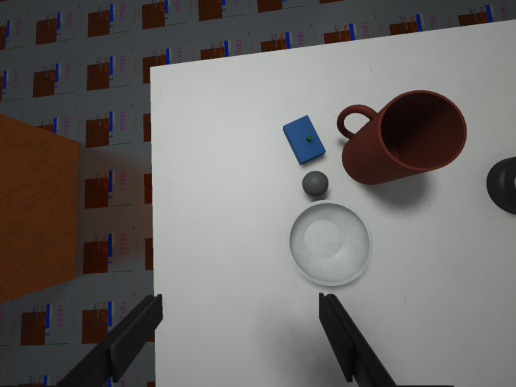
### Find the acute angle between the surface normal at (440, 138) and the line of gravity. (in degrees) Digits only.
90

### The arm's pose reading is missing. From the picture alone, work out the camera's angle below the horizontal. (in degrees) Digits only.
83

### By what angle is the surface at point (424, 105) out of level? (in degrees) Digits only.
90

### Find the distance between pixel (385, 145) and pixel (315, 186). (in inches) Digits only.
5.7

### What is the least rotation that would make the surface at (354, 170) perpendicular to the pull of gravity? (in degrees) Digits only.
90

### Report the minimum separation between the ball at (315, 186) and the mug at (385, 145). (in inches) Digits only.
1.6

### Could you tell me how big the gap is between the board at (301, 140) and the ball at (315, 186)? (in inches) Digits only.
0.8

